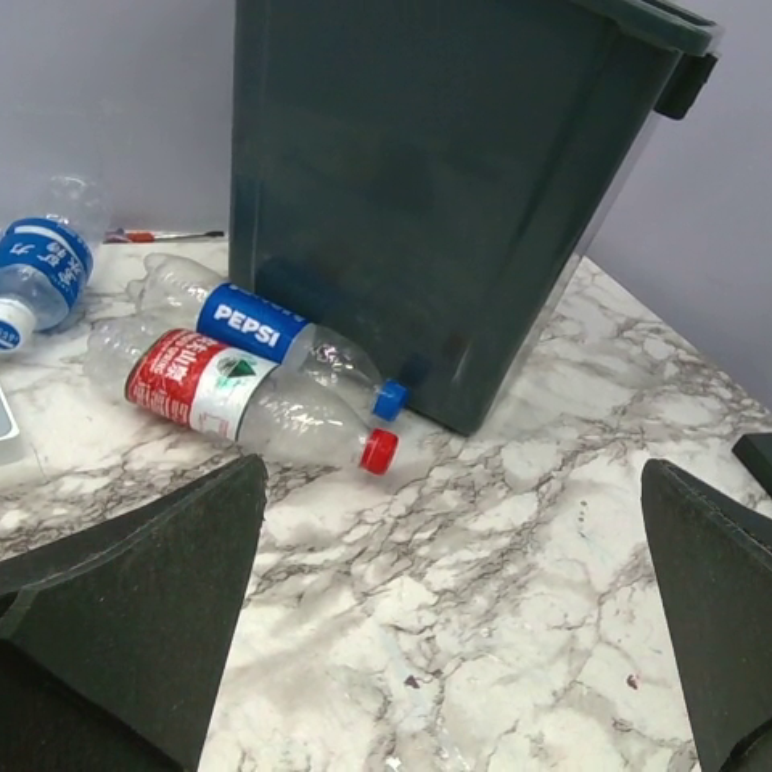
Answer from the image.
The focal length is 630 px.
To line up with the gripper, should the bottle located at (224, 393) travel right or left across the picture? right
Is the claw currently positioned right of the red label? Return a boolean. true
would the gripper's fingertips end up short of the red label after going 12 cm forward? Return a boolean. true
